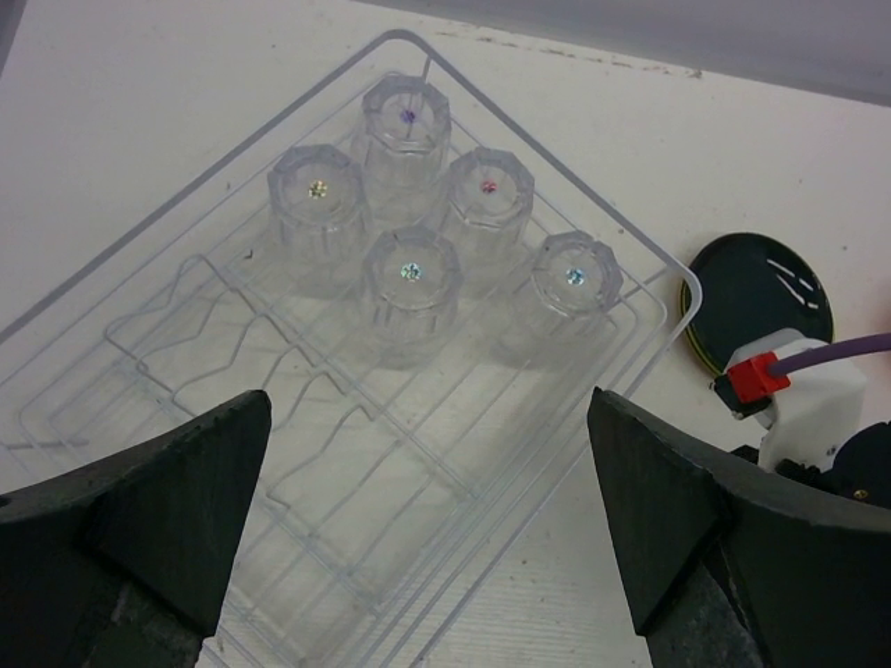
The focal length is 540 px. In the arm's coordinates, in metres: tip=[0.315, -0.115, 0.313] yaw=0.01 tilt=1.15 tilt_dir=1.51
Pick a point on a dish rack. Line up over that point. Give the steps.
Dish rack: pixel (404, 479)
Spot straight below the gripper: (382, 480)
Error right in the image ≈ 0.017 m
Error up in the image ≈ 0.001 m
Image right, in the arm's axes = (cos(yaw), sin(yaw)) = (cos(0.01), sin(0.01)) = (1.000, 0.010)
Image up, in the arm's axes = (-sin(yaw), cos(yaw)) = (-0.010, 1.000)
Move = error right × image right + error up × image up = 0.017 × (1.000, 0.010) + 0.001 × (-0.010, 1.000) = (0.017, 0.001) m
Target = tip + move = (0.315, -0.115) + (0.017, 0.001) = (0.332, -0.114) m
Length of the move = √(0.017² + 0.001²) = 0.017 m
Lined up before moving (within 0.02 m)? 0.017 < 0.02, so yes
